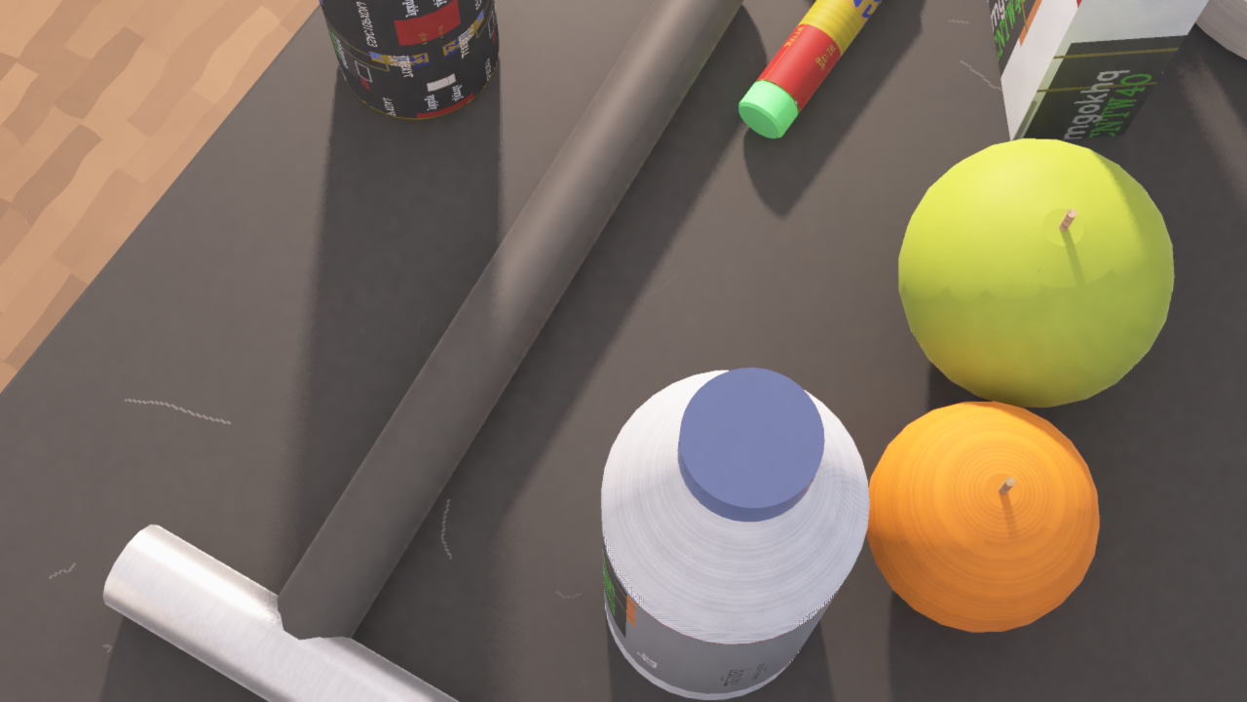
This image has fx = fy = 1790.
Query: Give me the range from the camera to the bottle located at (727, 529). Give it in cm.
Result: 38.6
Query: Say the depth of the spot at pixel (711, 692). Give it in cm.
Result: 51.1
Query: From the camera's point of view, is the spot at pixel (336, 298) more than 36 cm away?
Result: yes
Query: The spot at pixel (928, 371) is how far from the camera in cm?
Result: 56.0
